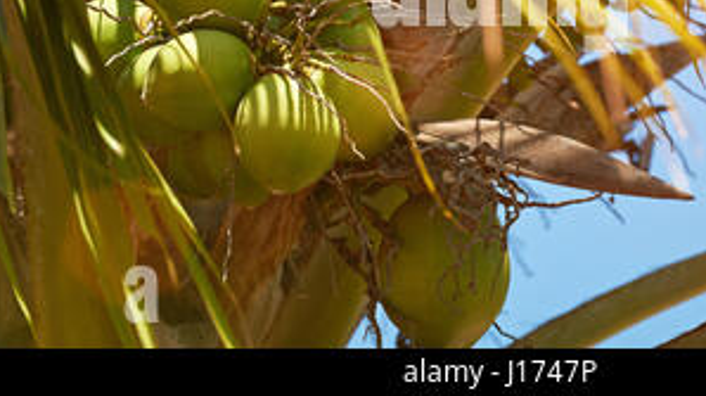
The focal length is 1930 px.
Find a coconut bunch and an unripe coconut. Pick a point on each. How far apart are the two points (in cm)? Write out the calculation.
Coconut bunch: pixel (292, 112), depth ≈ 248.4 cm
Unripe coconut: pixel (444, 276), depth ≈ 272.0 cm
Difference across the image ≈ 30.6 cm
Depth difference = 272.0 - 248.4 = 23.6 cm
Straight-line distance = sqrt(difference across the image^2 + depth difference^2) = sqrt(30.6^2 + 23.6^2) = 38.6 cm
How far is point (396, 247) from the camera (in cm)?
276.1
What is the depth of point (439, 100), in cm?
306.0
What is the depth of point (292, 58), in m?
2.571
